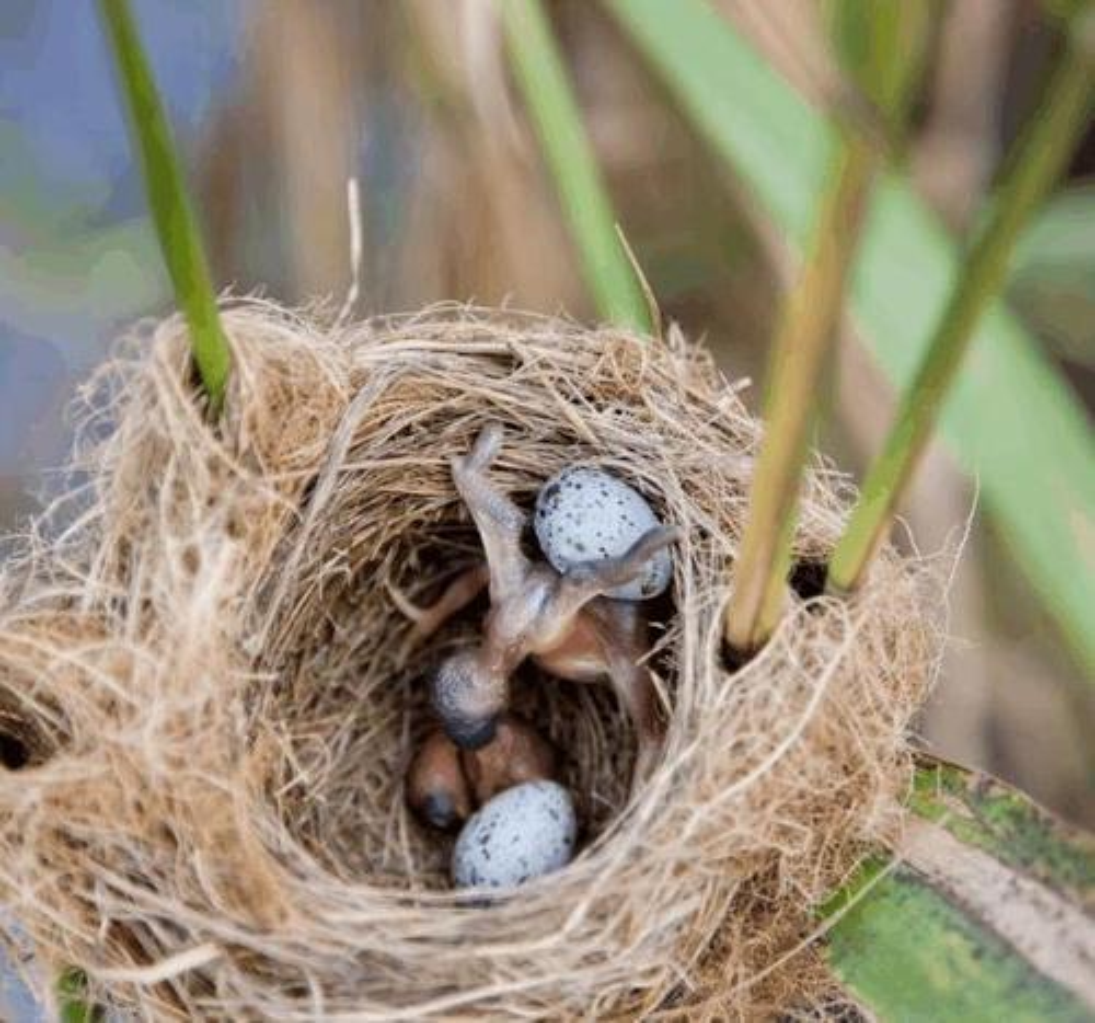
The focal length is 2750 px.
Which one is more distant from the lens: the spot at pixel (209, 671) or the spot at pixel (1069, 737)?
Answer: It's the spot at pixel (1069, 737).
How far is the speckled egg near (598, 526) from where the picture was taken? A rough figure will do.
Answer: Approximately 0.31 metres.
what depth is the spot at pixel (585, 636) at
A rough figure will do.
Answer: Looks like 0.32 metres.
Can you tell if the spot at pixel (349, 88) is more than 0.6 metres away from the camera?
Answer: no
From the spot at pixel (1069, 737), how far is the spot at pixel (585, 636)? A rough figure will do.
Answer: That's roughly 0.11 metres.
